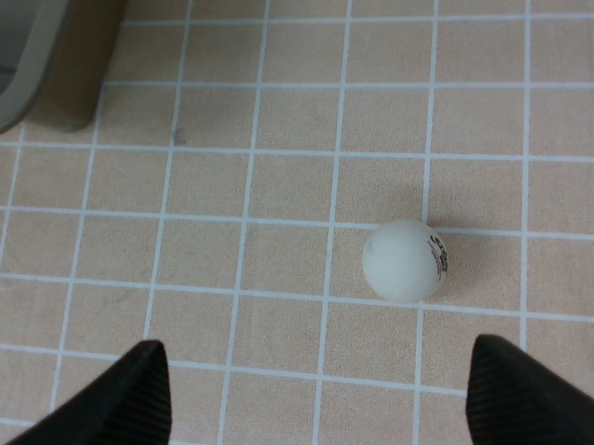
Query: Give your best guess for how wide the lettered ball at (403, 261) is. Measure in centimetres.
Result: About 3.8 centimetres.
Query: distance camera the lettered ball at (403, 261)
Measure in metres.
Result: About 0.248 metres.
